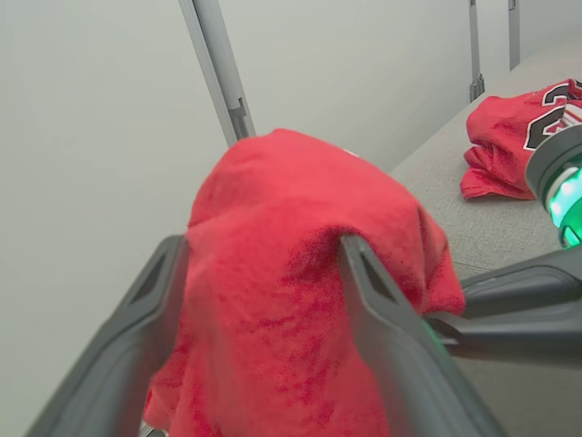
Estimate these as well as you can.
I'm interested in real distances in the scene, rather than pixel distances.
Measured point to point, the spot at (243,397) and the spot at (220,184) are 6.8 centimeters apart.
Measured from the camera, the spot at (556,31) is 131.9 centimeters away.
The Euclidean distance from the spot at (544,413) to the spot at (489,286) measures 38.4 centimeters.
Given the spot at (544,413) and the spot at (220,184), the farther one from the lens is the spot at (544,413).
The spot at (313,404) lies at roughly 9.9 centimeters from the camera.
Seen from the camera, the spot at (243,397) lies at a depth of 9.9 centimeters.
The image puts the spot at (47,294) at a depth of 54.2 centimeters.
